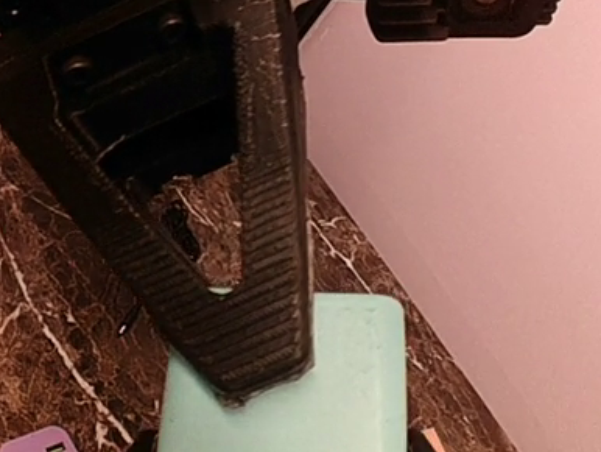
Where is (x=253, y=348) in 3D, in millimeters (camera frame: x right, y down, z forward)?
(-7, 18, 78)

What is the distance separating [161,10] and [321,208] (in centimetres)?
67.5

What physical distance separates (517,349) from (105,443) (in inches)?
21.78

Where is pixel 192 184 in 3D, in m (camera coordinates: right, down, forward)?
(-0.124, -0.047, 0.603)

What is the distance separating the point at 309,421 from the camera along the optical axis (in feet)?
0.259

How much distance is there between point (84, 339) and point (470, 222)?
21.03 inches

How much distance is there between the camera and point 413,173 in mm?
772

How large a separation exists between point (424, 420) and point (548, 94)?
441 mm

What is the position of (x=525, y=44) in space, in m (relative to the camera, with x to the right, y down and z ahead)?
(0.311, -0.242, 0.657)

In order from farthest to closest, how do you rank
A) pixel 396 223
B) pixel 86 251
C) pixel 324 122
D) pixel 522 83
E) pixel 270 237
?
pixel 324 122 → pixel 396 223 → pixel 522 83 → pixel 86 251 → pixel 270 237

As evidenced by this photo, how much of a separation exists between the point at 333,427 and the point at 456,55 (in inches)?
28.80

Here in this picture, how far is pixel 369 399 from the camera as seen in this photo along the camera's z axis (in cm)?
8.1

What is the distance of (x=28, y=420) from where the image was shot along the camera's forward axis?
309 millimetres

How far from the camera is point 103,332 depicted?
15.65 inches

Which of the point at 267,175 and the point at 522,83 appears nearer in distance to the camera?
the point at 267,175

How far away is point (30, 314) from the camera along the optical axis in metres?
0.363

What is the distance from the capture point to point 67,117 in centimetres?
9.5

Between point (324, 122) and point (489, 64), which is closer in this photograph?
point (489, 64)

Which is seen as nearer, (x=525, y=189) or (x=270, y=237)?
(x=270, y=237)

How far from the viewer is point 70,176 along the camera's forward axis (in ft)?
0.284

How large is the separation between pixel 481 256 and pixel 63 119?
0.691 metres

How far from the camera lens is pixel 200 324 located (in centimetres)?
7.9

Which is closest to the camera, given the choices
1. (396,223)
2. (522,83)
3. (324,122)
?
(522,83)
